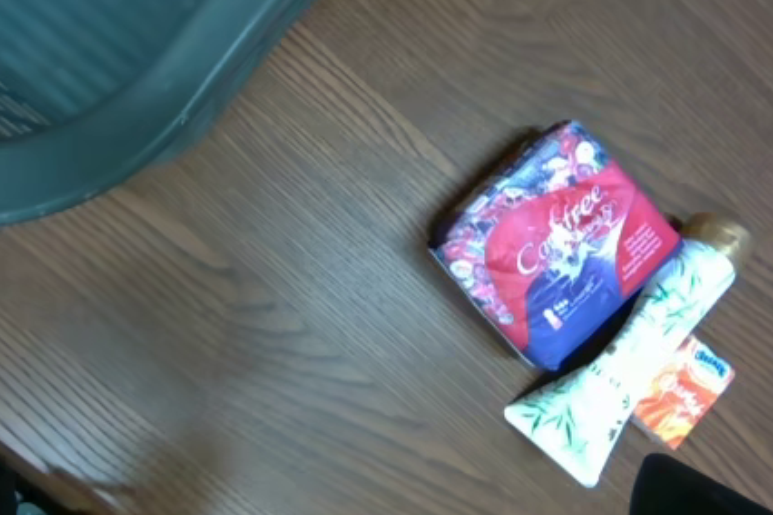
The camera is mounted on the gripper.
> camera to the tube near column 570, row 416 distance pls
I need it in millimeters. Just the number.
403
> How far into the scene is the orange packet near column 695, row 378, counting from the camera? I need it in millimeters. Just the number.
425
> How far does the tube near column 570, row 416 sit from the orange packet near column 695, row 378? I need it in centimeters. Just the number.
10.6
